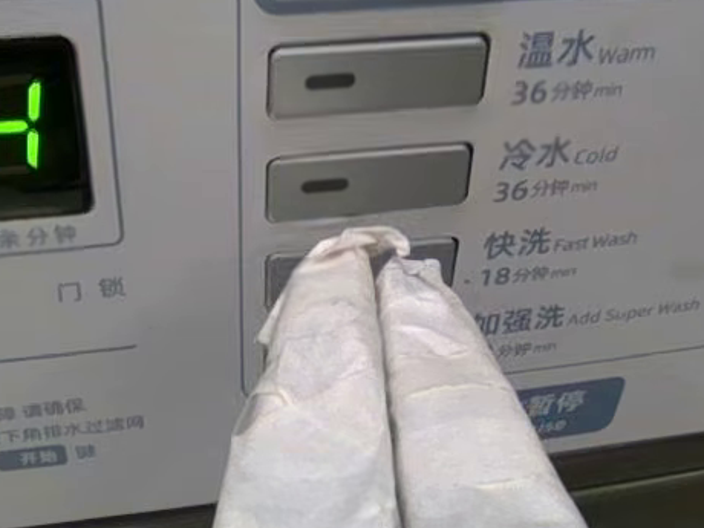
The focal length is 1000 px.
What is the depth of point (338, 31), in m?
0.109
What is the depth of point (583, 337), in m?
0.153
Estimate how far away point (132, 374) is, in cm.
14.2
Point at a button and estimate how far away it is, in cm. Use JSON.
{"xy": [384, 75], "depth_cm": 11.4}
